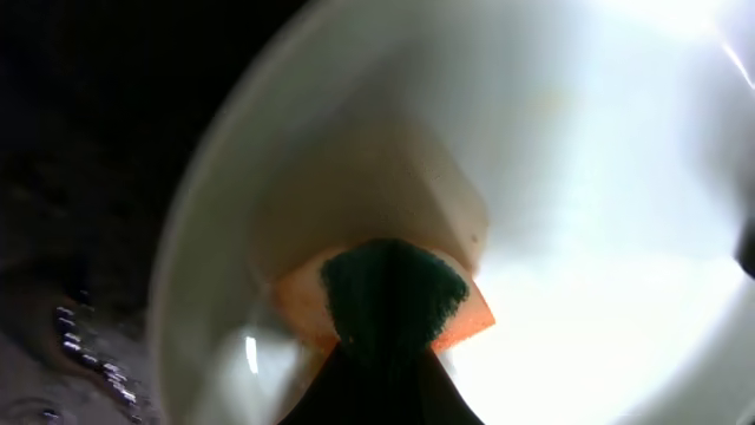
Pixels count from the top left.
The true width of the green sponge @ x=396, y=291 is 2.9 cm.
